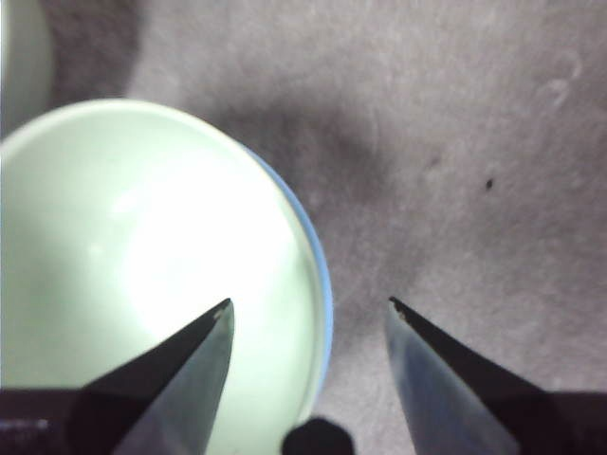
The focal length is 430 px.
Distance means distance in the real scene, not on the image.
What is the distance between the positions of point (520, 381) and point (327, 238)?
12.0cm

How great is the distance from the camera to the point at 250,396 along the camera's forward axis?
0.171 metres

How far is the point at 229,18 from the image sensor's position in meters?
0.206

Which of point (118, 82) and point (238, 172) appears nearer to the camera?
point (238, 172)

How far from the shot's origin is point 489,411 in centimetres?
7.4

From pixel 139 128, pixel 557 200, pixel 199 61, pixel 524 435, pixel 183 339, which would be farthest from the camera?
pixel 199 61

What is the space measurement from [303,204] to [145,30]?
0.119m

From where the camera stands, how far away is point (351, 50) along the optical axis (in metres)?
0.195

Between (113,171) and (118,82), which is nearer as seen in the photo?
(113,171)

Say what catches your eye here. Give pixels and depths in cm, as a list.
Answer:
- green bowl (143, 257): 19.5 cm

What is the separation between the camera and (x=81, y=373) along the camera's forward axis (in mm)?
178

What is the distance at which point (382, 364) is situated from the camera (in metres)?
0.192

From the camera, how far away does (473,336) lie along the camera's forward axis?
0.605 ft

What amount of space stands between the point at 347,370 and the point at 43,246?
139mm

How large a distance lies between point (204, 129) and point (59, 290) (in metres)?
0.100

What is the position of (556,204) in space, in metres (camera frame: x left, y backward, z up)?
(-0.102, -0.178, 0.009)

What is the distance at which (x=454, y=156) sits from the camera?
187 millimetres

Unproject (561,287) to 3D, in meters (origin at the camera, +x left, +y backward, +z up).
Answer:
(-0.104, -0.178, -0.026)
